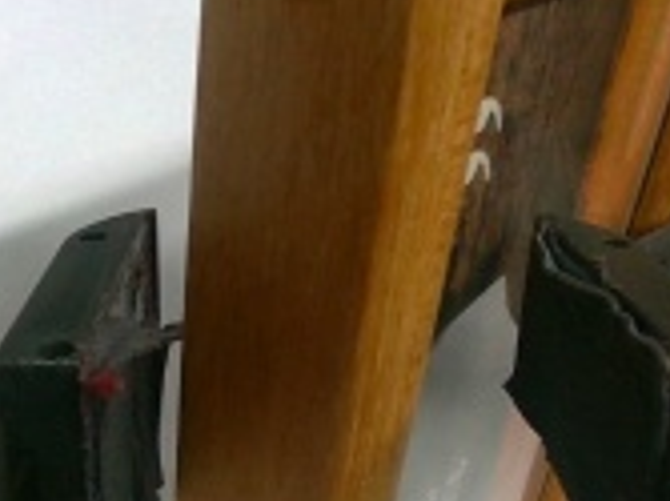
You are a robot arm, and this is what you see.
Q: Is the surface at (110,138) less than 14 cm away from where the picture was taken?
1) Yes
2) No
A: 2
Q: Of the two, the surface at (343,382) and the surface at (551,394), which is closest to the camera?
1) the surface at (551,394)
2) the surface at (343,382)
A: 2
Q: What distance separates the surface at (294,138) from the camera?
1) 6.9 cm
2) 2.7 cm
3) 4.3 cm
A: 1
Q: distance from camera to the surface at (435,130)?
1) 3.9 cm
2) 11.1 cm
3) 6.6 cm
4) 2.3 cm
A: 3
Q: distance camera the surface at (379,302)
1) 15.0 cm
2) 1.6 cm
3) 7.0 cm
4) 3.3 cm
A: 3
